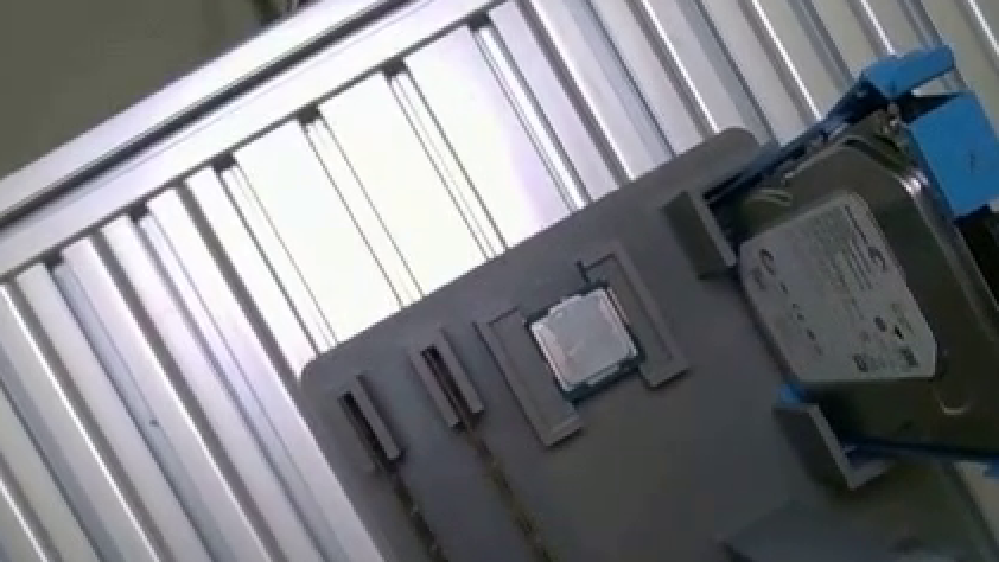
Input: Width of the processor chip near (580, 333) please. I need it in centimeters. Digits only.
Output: 3.3
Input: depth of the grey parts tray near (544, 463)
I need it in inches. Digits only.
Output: 14.6
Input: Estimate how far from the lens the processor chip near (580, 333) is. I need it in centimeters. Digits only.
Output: 36.1
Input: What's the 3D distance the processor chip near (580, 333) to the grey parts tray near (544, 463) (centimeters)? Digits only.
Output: 5.4
